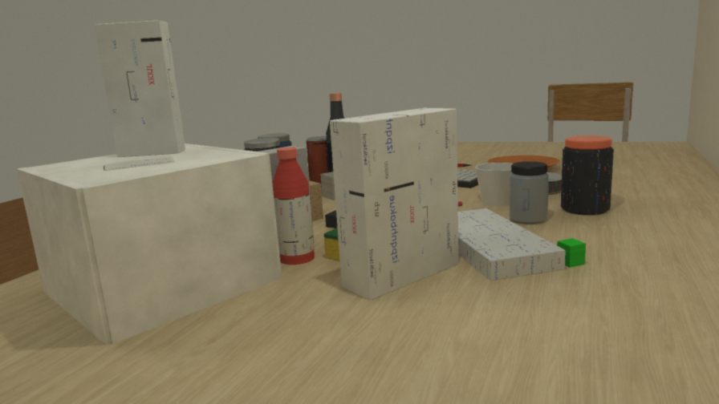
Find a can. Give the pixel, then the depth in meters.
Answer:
(317, 158), 1.322 meters

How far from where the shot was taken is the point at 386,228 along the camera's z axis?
66.8cm

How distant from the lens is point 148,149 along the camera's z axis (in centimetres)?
77.0

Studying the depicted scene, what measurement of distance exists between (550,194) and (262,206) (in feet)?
2.222

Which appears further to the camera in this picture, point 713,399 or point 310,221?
point 310,221

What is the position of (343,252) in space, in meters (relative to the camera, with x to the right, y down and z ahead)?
(-0.021, 0.066, 0.694)

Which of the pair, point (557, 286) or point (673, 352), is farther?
point (557, 286)

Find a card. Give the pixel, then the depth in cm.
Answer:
[137, 163], 69.4 cm

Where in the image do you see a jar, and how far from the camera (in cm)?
[586, 175], 94.7 cm

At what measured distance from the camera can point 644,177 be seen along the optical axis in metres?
1.232

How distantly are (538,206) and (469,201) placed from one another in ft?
0.683

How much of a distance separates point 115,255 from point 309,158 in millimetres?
780

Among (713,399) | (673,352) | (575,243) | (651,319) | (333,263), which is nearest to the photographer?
(713,399)

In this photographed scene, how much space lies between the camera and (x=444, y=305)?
0.645 meters

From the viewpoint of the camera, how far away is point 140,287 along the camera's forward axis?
612mm

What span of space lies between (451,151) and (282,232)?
0.281 meters

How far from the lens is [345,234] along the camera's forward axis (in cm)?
68.3

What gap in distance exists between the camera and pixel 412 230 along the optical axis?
700 millimetres

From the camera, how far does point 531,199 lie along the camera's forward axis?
919 mm

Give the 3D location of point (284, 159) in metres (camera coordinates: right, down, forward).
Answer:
(-0.112, -0.063, 0.786)
